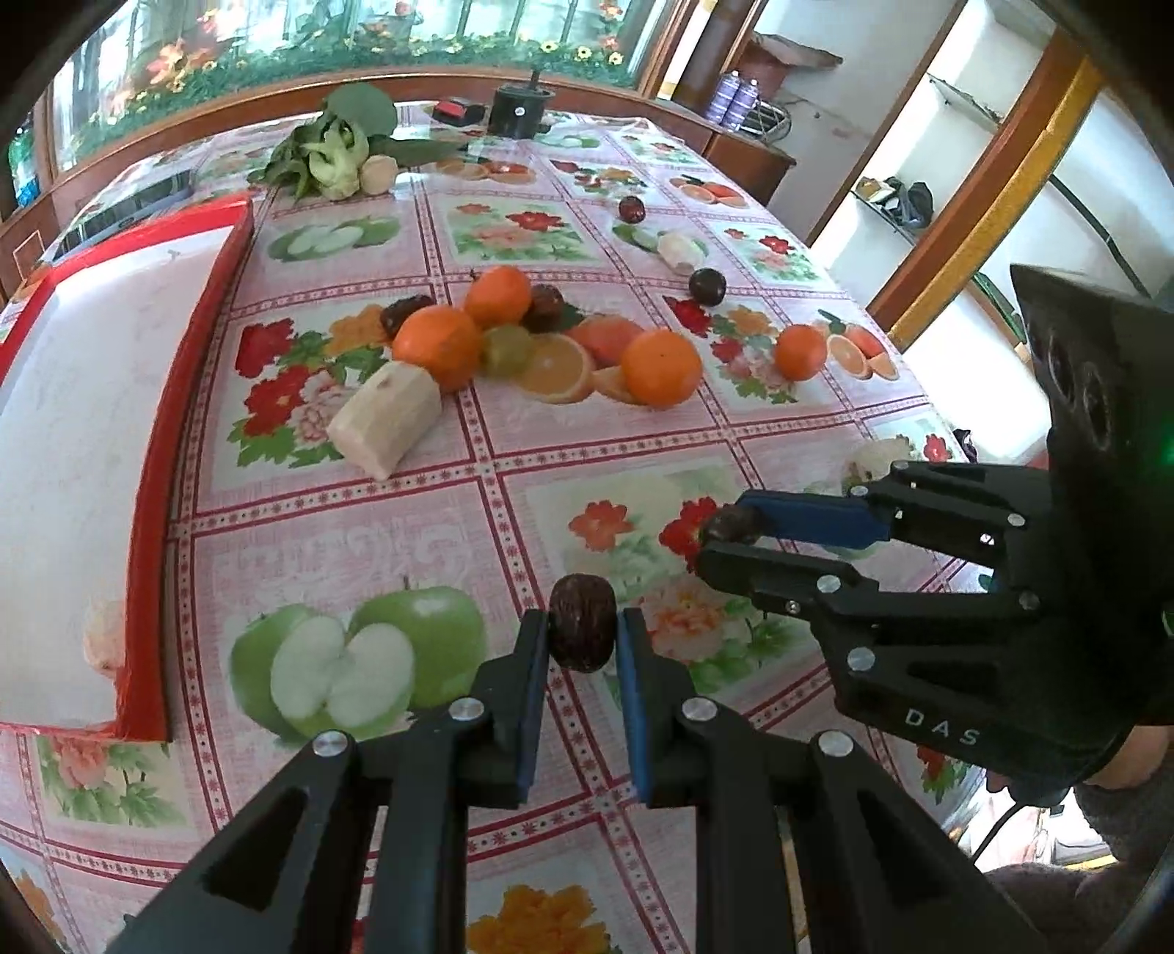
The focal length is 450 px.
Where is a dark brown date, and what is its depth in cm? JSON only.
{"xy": [582, 621], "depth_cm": 11.5}
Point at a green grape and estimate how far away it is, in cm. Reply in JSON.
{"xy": [507, 351], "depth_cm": 17.8}
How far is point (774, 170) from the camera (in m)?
1.174
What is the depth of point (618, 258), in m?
0.272
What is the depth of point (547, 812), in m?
0.112
